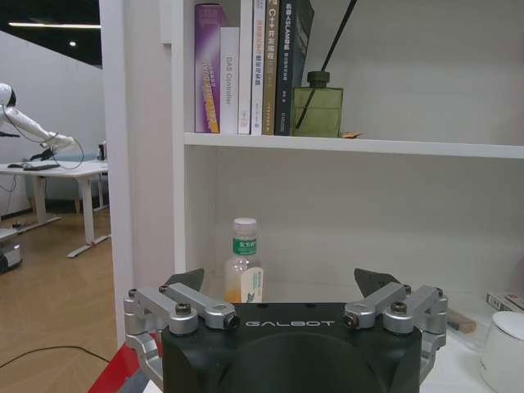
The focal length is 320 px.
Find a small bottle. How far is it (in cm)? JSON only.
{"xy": [244, 274], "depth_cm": 53.6}
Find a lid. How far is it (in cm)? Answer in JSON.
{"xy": [242, 224], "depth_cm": 53.5}
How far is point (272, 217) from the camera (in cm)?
75.7
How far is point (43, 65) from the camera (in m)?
4.202
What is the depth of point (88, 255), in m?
2.879
